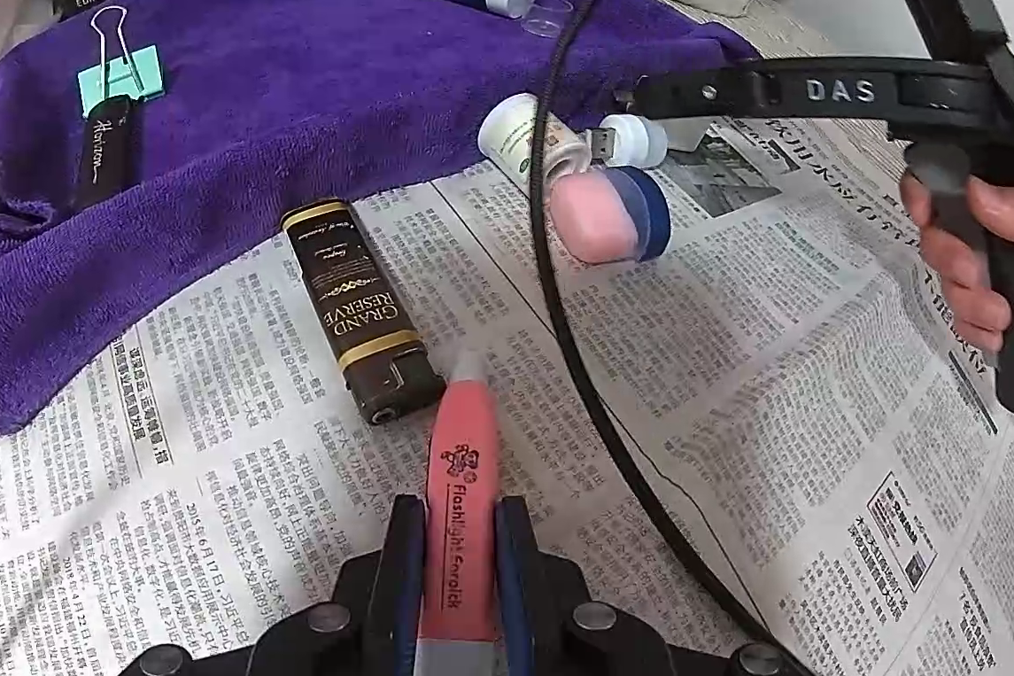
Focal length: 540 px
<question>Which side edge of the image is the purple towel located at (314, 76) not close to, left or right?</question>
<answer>Right</answer>
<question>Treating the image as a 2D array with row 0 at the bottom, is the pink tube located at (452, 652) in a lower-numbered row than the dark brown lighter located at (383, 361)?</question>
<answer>Yes</answer>
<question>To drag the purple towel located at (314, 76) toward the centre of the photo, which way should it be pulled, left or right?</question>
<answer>Right</answer>
